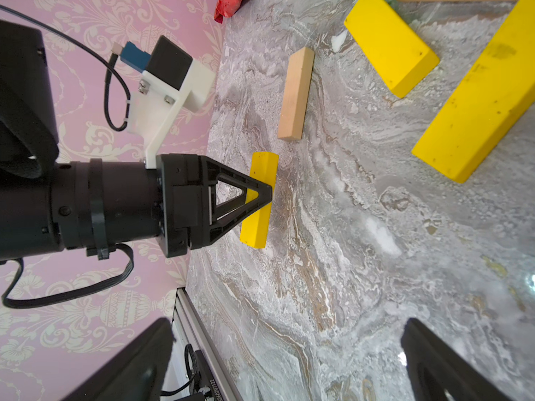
1. By how much, and which way, is the plain tan wooden block at (x=299, y=72) off to the side of the gripper?
Should be 1.4 centimeters right.
2. Are the gripper fingertips closer than 37 centimeters to the slanted yellow block at (x=398, y=53)? Reply YES or NO.
YES.
3. Which way, up or down in the wrist camera picture, should the jaws move so they point straight at the plain tan wooden block at (x=299, y=72)?
I'd say up.
4. How far in the gripper's pointing direction does the plain tan wooden block at (x=299, y=72) lie beyond the fingertips?
Approx. 21.8 centimeters.
